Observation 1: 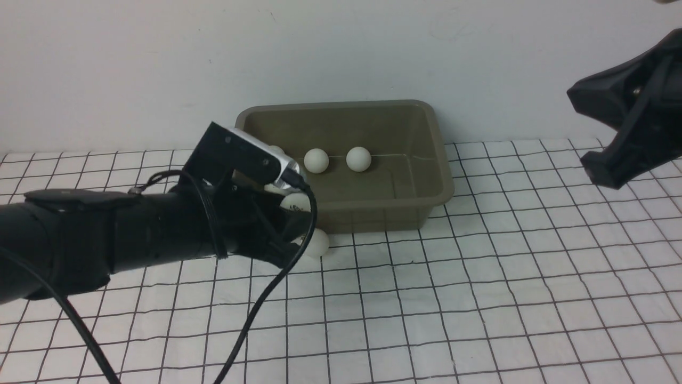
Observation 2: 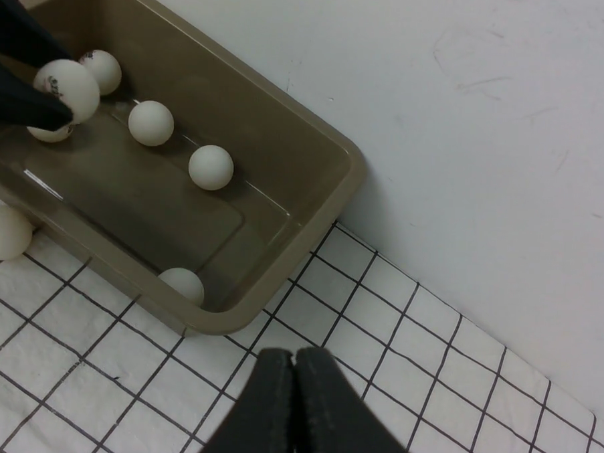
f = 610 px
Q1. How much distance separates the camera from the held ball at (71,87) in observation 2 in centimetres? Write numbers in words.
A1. Thirty-eight centimetres.

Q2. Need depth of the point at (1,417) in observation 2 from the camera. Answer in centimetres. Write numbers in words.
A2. Thirty-eight centimetres.

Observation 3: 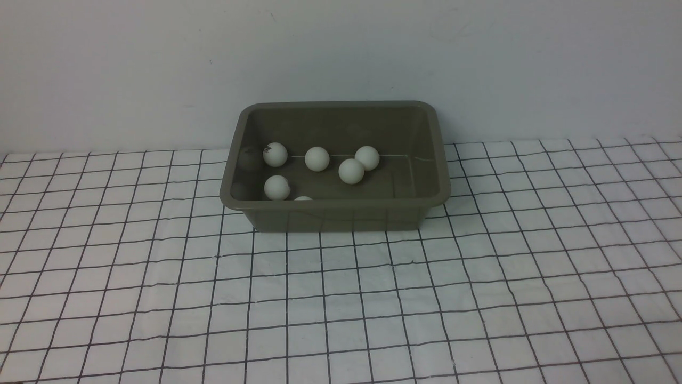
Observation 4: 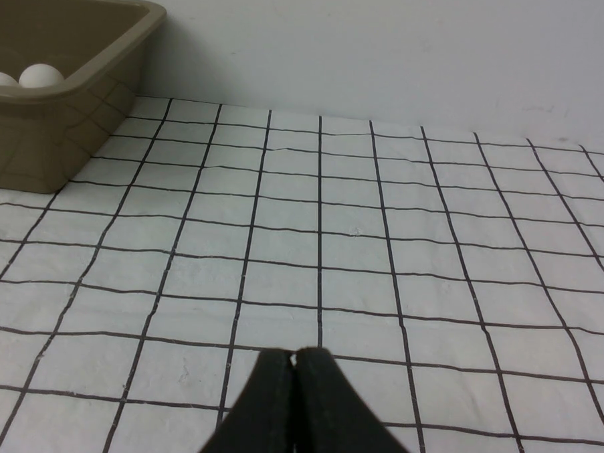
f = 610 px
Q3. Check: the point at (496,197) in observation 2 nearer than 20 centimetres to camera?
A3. No.

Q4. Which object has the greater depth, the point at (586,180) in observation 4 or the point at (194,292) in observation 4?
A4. The point at (586,180) in observation 4.

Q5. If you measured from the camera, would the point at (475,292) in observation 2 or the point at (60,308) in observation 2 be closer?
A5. The point at (60,308) in observation 2.

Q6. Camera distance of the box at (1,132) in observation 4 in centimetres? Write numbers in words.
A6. Thirty-nine centimetres.

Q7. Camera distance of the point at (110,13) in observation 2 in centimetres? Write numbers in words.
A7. Fifty-four centimetres.

